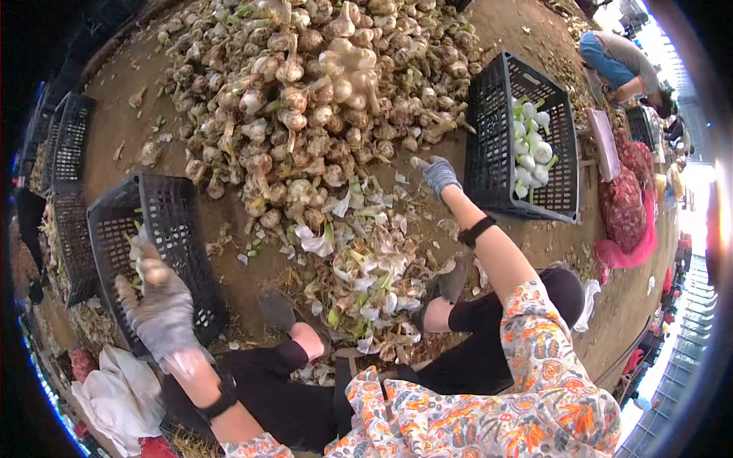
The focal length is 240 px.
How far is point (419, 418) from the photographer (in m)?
0.207

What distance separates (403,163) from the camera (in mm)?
617

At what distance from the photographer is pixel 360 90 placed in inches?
16.11

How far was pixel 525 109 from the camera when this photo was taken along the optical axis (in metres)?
0.565

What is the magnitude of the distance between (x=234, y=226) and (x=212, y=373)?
1.492 ft

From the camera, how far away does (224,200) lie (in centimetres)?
55.8

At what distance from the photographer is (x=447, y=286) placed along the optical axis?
0.617m

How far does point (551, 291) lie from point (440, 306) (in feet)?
1.061

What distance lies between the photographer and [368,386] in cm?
29.4

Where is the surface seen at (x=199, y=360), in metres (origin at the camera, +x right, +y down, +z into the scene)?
(-0.175, 0.134, 0.172)

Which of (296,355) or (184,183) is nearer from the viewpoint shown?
(184,183)

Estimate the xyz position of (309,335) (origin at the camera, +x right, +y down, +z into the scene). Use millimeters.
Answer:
(-140, 259, 538)

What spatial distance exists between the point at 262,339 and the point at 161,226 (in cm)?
42.3

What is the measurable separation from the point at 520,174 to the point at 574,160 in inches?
7.82

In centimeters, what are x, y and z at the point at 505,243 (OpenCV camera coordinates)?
(21.4, 1.6, 31.5)

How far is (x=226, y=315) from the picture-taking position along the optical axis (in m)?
0.578

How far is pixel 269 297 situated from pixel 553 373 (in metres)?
0.610

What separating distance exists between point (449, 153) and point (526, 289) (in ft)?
1.561

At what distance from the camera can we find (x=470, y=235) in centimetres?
37.2
